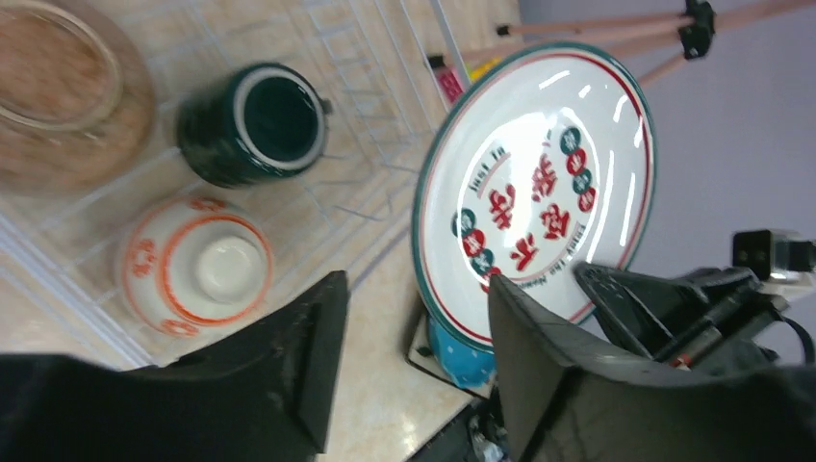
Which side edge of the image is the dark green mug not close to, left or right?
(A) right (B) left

(A) right

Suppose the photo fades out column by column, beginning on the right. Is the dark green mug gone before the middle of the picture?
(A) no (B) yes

(A) no

